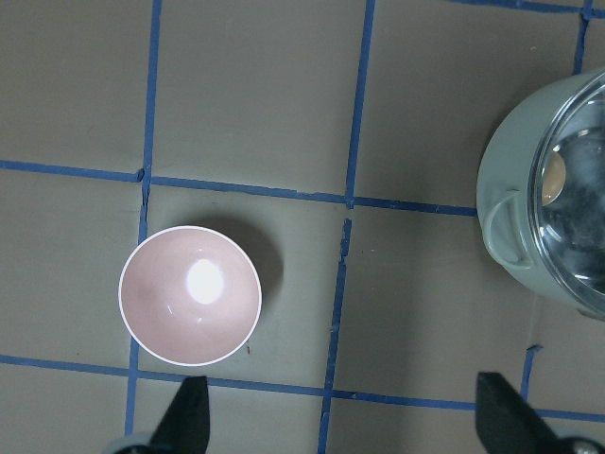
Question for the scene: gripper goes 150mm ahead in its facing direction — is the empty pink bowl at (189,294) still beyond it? Yes.
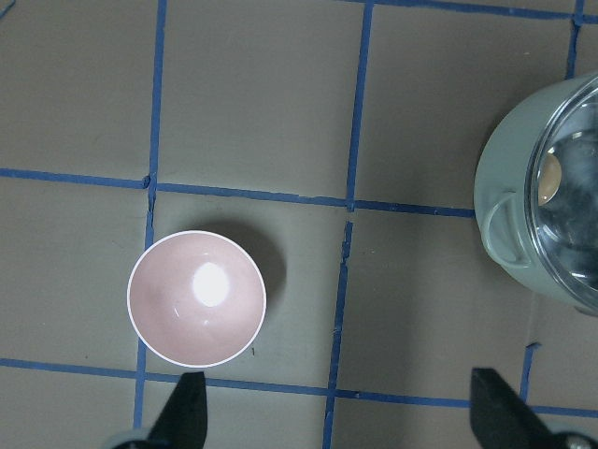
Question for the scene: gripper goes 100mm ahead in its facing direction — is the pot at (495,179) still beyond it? Yes.
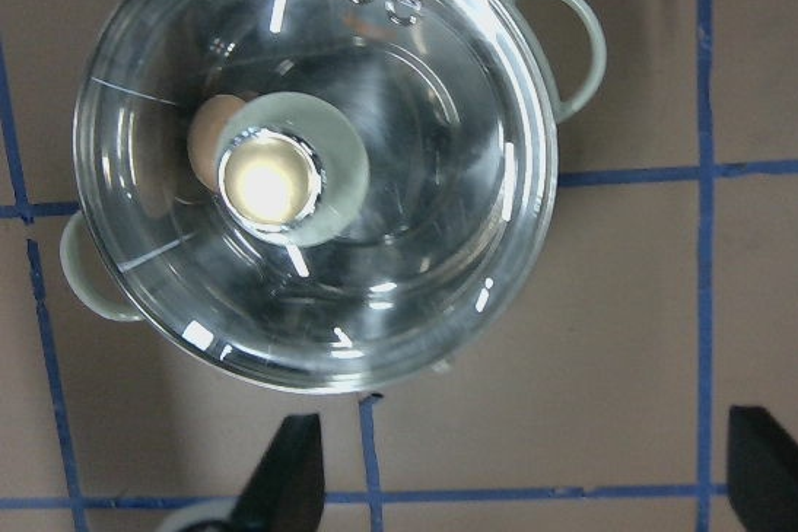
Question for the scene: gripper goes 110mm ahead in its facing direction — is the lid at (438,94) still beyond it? Yes.
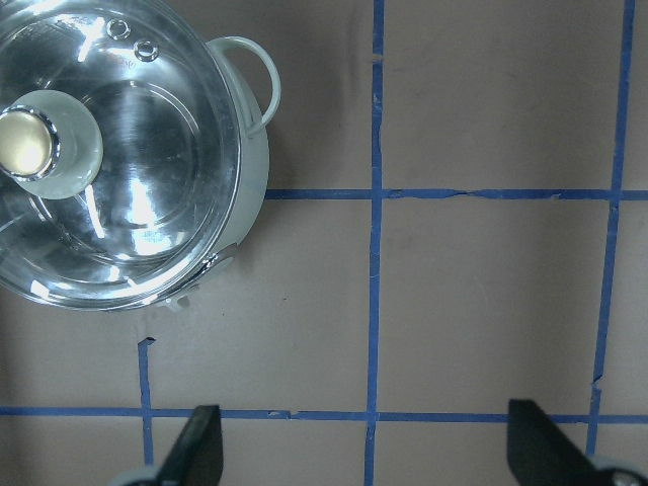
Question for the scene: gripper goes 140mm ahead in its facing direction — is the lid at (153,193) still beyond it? Yes.
